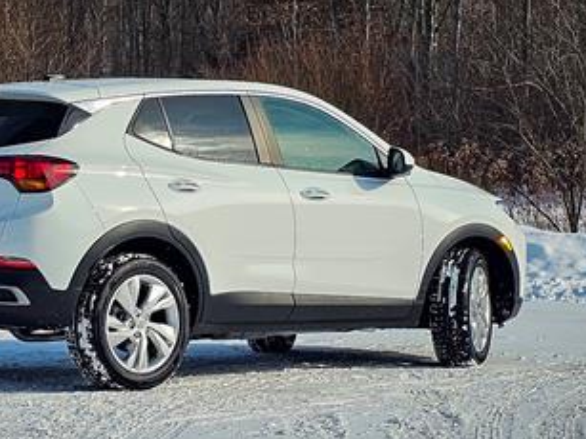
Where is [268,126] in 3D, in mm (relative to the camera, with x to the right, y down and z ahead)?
(-151, -564, 8452)

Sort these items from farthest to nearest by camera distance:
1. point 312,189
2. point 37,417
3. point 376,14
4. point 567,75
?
point 376,14 → point 567,75 → point 312,189 → point 37,417

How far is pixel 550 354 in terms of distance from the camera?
1020 centimetres

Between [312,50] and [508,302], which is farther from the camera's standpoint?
[312,50]

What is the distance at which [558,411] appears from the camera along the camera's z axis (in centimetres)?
759

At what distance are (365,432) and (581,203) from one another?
13.7m

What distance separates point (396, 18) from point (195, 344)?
18.4 m

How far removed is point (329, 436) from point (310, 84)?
16403mm

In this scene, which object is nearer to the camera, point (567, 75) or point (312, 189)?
point (312, 189)

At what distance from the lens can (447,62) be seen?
23835 millimetres

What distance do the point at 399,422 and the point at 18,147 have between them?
2444 mm

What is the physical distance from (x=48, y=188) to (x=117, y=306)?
2.55ft

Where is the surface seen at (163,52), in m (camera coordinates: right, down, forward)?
(-2.63, -3.40, 27.98)

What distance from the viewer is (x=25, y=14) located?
2186 centimetres

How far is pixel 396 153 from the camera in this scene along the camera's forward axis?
29.4 feet

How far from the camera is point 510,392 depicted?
27.1 ft

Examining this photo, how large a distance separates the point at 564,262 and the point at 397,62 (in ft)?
29.8

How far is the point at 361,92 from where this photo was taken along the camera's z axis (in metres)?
22.9

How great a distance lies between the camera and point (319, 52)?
23.2 metres

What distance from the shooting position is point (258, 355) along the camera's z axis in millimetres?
10096

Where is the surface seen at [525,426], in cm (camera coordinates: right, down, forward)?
(115, 103, 707)

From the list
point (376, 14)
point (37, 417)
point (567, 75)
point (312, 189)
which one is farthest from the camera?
point (376, 14)

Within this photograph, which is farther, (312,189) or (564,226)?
(564,226)
